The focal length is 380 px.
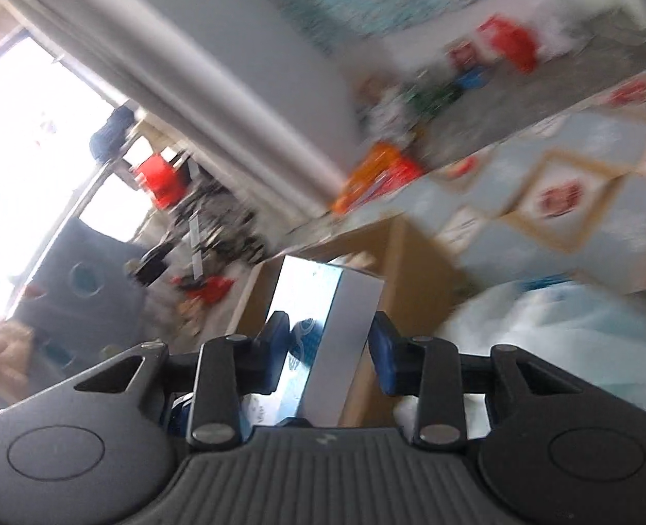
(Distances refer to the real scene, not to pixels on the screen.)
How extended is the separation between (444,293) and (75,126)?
2.875 meters

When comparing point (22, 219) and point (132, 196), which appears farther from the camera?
point (132, 196)

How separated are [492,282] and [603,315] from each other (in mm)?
208

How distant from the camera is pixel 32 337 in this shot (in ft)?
5.997

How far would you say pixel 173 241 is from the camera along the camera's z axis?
6.825ft

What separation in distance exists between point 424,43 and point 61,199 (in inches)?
97.11

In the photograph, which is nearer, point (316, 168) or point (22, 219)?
point (316, 168)

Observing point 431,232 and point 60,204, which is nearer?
point 431,232

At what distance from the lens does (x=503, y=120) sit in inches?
50.87

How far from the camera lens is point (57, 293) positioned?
1986 millimetres

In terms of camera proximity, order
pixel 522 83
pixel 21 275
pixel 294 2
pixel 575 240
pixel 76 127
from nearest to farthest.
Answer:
pixel 575 240, pixel 522 83, pixel 294 2, pixel 21 275, pixel 76 127

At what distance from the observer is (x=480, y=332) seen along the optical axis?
0.309 m

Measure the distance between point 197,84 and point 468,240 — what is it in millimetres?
1418

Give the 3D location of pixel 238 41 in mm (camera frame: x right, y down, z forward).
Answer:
(-365, -935, 1428)

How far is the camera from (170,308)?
8.172 feet

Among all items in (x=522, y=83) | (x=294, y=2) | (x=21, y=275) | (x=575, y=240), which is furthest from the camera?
(x=21, y=275)

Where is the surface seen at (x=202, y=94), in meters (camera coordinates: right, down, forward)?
(-0.527, -0.720, 1.500)

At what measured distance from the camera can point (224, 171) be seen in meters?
1.703

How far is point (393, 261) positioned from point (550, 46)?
4.773ft

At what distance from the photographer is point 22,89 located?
6.528 feet

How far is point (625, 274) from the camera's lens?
11.72 inches

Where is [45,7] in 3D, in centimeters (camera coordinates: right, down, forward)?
(-125.3, -109.4, 109.3)

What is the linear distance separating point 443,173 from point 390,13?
1.308 m
